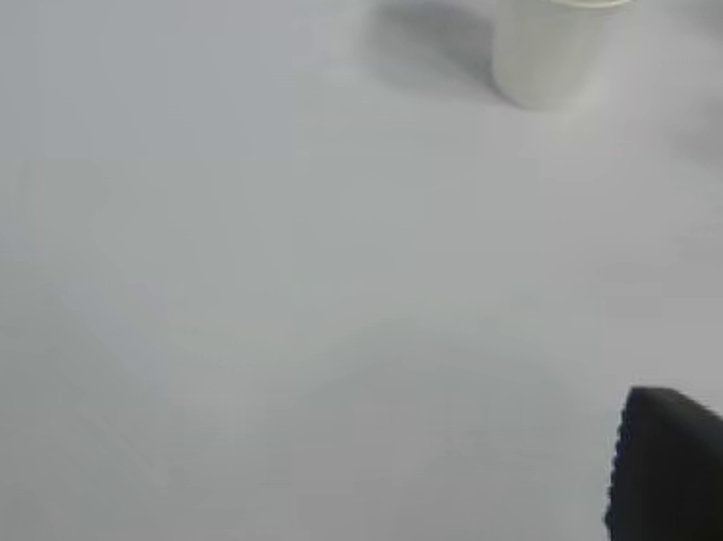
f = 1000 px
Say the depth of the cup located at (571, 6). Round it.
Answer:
Approximately 45 centimetres.
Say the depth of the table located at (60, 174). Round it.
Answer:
Approximately 47 centimetres.
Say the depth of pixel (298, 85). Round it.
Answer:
Approximately 51 centimetres.
